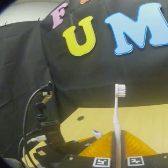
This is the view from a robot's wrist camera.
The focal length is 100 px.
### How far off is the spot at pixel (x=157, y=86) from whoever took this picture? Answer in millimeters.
431

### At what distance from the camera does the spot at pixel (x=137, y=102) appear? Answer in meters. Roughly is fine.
0.55

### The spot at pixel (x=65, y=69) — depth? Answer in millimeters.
900

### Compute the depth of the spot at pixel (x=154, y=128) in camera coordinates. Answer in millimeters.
319

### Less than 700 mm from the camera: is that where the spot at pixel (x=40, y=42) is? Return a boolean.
false

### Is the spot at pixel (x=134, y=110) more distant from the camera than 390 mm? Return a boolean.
true

